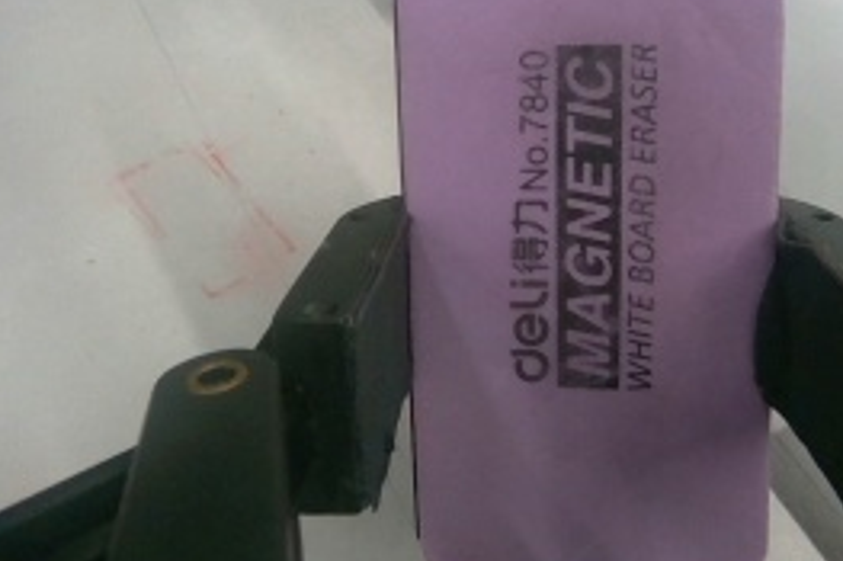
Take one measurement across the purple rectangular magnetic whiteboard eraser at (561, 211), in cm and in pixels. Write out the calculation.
Real span: about 4.5 cm
Edge pixels: (408, 211), (774, 211)
Span in pixels = 774 - 408 = 366 px
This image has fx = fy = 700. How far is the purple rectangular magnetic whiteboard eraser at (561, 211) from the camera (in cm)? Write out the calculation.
Depth = focal length * real span / span in pixels = 700 * 4.5 / 366 = 8.6 cm
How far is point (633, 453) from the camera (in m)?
0.09
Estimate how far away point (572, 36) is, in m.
0.08
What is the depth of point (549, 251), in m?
0.09
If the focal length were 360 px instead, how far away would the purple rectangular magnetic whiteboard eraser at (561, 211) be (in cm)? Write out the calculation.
Depth = focal length * real span / span in pixels = 360 * 4.5 / 366 = 4.4 cm
